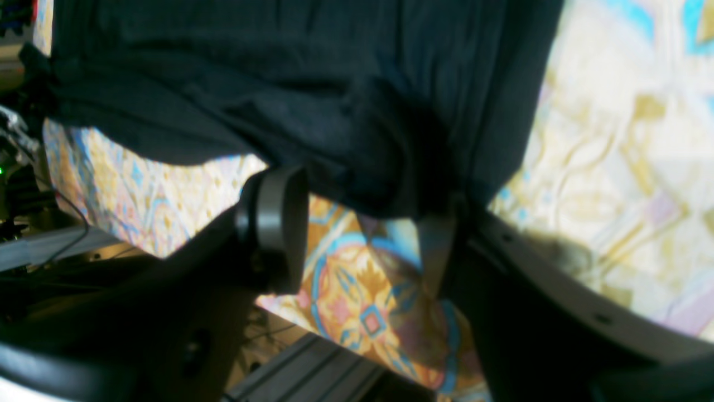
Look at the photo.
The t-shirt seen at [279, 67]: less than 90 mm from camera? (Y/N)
N
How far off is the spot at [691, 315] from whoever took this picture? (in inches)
That's 3.1 in.
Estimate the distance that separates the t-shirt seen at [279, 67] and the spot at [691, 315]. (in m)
I get 0.169 m.
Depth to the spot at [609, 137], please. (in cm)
It's 8.0 cm away.
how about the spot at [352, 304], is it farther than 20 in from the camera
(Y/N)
N
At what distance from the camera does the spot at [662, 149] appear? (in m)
0.075 m or so.
